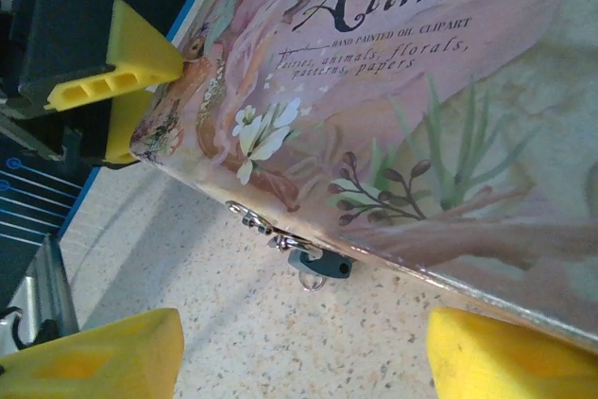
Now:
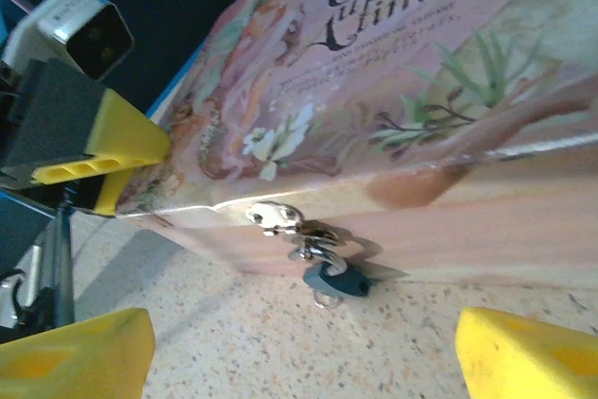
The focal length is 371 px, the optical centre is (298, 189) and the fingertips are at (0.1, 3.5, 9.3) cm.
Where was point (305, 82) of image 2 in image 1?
[302, 63]
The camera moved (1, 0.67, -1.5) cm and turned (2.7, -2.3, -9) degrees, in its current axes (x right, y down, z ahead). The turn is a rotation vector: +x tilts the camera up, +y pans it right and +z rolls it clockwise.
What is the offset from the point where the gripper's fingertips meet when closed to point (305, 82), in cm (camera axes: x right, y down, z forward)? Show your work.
Match in image 1: (302, 63)
Lens distortion: small
With the camera's turn undone = (302, 63) rotated by (-2.7, 2.3, 9) degrees = (335, 85)
Shift in x = 335 - 305 = 30 px
Pixels from centre = 335 - 298 = 37 px
Depth = (focal length × move right - pixels from centre × move ahead) / shift = (371 × 1 - 37 × (-1.5)) / 30 = (371 - (-55.5)) / 30 = 426.5 / 30 = 14.2 cm
Right of the camera = (x - centre x) × depth / focal length = (305 - 298) × 14.2 / 371 = 0.3 cm
Down from the camera = (y - centre y) × depth / focal length = (82 - 189) × 14.2 / 371 = -4.1 cm
From the fingertips = (right, down, depth) - fingertips = (0.3, -4.1, 14.2) - (0.1, 3.5, 9.3) = (0.2, -7.6, 4.9) cm
Between the fingers? no
